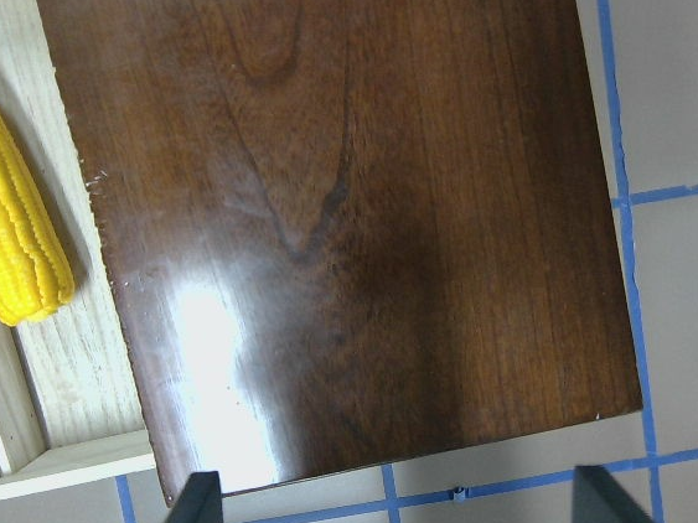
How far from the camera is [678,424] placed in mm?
518

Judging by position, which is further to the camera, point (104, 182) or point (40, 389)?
point (40, 389)

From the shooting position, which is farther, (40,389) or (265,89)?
(40,389)

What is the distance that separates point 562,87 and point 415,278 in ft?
0.38

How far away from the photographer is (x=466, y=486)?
20.57 inches

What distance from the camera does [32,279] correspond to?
1.118ft

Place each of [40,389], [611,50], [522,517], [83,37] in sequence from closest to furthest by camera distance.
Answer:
[83,37]
[40,389]
[611,50]
[522,517]

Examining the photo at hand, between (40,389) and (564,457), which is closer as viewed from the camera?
(40,389)

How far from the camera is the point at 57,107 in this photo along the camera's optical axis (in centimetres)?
37.6

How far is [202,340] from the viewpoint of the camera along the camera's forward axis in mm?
294

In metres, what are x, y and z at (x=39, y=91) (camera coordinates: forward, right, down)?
(0.376, -0.202, -0.111)

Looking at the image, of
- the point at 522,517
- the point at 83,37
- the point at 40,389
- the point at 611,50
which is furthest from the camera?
the point at 522,517

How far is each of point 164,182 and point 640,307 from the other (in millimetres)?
422

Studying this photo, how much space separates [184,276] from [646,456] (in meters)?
0.46

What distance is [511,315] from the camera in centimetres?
29.0

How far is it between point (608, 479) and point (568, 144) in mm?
191

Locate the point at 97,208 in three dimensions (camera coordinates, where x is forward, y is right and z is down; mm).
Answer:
(291, -127, -27)

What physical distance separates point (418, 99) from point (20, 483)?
0.33 metres

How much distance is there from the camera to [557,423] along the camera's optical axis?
0.29 meters

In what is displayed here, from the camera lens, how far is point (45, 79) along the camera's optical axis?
14.76 inches

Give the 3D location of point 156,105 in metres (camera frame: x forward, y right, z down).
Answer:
(0.287, -0.095, -0.077)

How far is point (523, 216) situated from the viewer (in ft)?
0.94

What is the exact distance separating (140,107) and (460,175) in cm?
16.2
